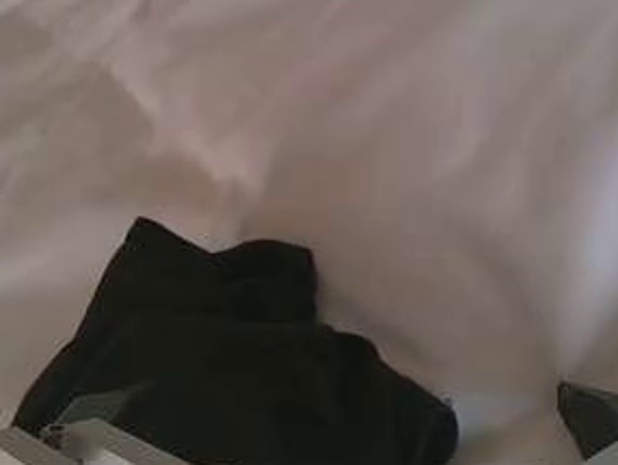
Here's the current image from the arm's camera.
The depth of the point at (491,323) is 8.5 in.
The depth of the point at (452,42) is 10.5 in.
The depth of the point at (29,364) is 14.7 in.
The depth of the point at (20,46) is 24.4 in.
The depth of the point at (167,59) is 15.8 in.
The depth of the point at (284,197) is 11.5 in.
